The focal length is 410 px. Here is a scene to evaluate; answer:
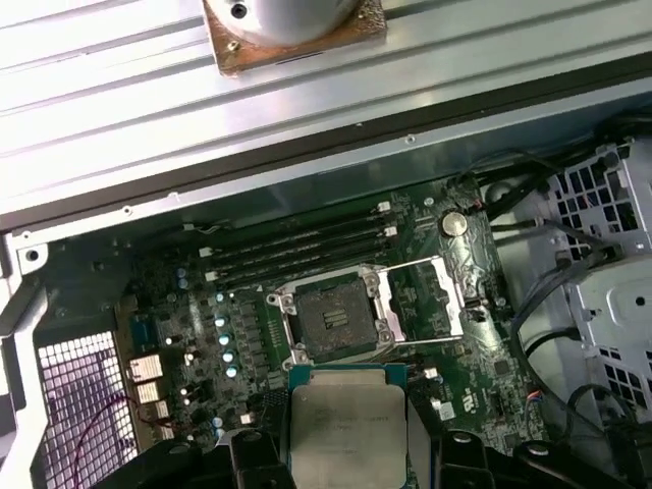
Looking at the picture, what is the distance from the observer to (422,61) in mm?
364

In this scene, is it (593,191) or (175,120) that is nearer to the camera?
(593,191)

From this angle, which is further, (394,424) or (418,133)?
(418,133)

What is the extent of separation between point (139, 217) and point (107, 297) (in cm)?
11.1

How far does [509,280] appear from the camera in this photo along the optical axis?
345mm

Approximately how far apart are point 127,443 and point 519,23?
471mm

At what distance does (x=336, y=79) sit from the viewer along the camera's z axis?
1.196ft

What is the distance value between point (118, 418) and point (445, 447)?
257 millimetres

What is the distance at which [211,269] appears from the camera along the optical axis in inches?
12.72

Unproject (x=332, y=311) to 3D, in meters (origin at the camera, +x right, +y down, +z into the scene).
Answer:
(0.007, 0.051, 0.330)

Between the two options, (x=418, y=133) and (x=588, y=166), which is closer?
(x=418, y=133)

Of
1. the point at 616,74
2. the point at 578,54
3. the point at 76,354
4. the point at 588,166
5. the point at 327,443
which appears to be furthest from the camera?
the point at 578,54

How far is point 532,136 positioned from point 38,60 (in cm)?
42.3

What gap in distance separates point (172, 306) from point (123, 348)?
0.049m

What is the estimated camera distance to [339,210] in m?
0.336

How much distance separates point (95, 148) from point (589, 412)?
19.17 inches

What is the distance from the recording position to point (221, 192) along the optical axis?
18.9 cm

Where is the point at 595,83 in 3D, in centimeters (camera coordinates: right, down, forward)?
(12.8, -7.8, 18.8)

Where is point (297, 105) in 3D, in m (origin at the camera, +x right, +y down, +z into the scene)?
(-0.023, -0.129, 0.363)

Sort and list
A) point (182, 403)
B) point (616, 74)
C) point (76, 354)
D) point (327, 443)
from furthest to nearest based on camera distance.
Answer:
1. point (182, 403)
2. point (76, 354)
3. point (616, 74)
4. point (327, 443)

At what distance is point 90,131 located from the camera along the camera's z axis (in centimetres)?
36.0

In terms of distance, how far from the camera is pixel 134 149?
360mm

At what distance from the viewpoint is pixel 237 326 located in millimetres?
332
